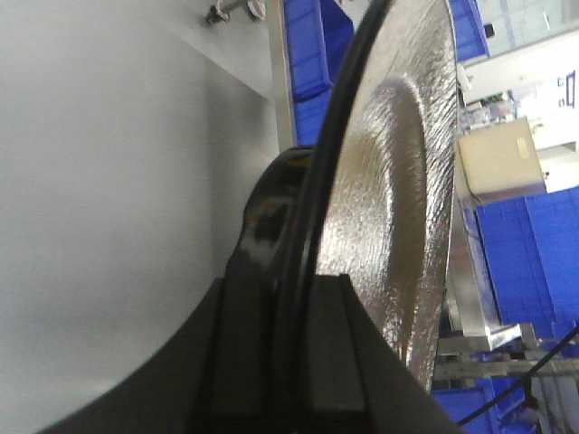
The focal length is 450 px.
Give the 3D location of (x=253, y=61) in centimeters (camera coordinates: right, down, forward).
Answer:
(-12.4, -66.2, 217.0)

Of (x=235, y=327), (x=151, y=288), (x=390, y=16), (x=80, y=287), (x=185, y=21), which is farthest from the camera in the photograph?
(x=185, y=21)

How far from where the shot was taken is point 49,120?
116.7cm

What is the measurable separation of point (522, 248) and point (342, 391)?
1.52 meters

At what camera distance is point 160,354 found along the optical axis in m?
0.08

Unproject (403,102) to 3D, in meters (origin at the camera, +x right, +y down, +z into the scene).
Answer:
(0.058, -0.044, 0.208)

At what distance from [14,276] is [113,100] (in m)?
0.60

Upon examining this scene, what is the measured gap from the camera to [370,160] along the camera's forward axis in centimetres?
20.7

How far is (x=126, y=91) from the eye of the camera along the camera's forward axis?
4.640 ft

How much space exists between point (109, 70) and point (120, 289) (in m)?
0.67

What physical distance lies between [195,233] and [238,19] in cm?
115.0

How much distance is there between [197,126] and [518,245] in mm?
1164

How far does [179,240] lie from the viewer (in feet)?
4.73

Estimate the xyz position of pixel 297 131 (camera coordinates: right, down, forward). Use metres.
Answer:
(0.061, -0.225, 1.523)

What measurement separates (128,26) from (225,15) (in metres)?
0.45

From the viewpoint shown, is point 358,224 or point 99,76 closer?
point 358,224

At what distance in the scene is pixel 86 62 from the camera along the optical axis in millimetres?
1313

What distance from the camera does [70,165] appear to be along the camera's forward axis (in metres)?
1.19

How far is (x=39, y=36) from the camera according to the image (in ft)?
3.94

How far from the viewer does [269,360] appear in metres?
0.09

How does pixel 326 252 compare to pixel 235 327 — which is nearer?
pixel 235 327

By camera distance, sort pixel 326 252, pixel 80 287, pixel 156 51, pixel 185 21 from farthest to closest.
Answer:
pixel 185 21 > pixel 156 51 > pixel 80 287 > pixel 326 252
